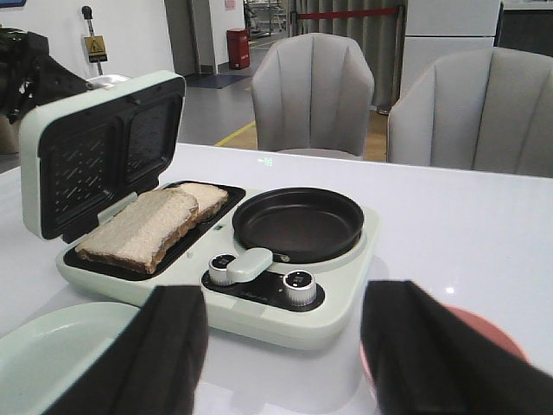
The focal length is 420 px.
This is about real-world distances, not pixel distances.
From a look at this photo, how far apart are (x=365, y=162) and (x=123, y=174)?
53.0cm

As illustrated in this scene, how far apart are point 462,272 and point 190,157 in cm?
63.2

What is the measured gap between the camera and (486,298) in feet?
1.635

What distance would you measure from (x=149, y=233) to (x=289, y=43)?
143.2 centimetres

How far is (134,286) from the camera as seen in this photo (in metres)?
0.456

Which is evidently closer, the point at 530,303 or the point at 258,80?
the point at 530,303

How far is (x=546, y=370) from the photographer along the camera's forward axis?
403 millimetres

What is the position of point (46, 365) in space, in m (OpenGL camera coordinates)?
(-0.227, -0.167, -0.427)

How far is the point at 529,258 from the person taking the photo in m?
0.565

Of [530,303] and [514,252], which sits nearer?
[530,303]

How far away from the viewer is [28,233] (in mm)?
685

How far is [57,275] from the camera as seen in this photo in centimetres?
57.6

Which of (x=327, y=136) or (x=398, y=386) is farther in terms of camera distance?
(x=327, y=136)

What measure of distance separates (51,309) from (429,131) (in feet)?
3.489

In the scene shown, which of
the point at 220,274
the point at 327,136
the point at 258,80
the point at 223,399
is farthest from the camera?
the point at 327,136

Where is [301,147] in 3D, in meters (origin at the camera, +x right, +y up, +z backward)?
(0.117, 0.219, -1.853)

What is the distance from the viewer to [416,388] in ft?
0.235

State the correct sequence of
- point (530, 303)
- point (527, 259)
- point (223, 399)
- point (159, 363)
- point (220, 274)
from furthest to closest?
point (527, 259)
point (530, 303)
point (220, 274)
point (223, 399)
point (159, 363)

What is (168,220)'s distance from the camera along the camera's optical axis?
1.690 feet

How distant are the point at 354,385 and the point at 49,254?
47.0cm

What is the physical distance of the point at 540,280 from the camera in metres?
0.524

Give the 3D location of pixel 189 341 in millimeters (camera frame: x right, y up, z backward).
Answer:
(-17, -30, -87)

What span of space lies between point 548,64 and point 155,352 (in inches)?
51.88
